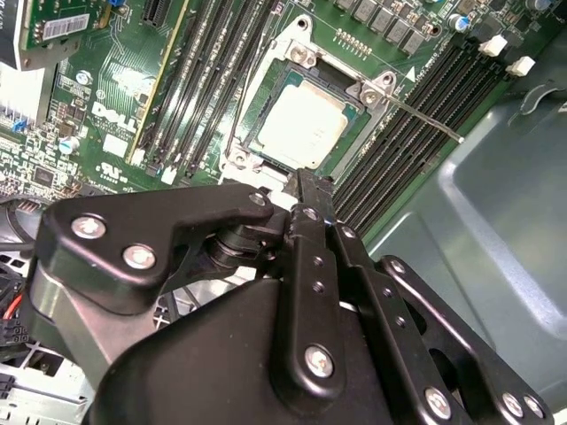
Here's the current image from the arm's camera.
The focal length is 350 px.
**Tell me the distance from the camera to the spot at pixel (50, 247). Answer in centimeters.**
6.5 cm

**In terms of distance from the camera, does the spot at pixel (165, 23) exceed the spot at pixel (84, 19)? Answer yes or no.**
yes

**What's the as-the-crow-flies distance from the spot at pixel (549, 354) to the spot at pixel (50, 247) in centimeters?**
15.9 cm

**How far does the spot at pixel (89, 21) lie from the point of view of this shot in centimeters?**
15.6 cm

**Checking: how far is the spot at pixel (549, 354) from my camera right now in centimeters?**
12.5 cm

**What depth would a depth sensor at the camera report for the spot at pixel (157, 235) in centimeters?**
7.7 cm

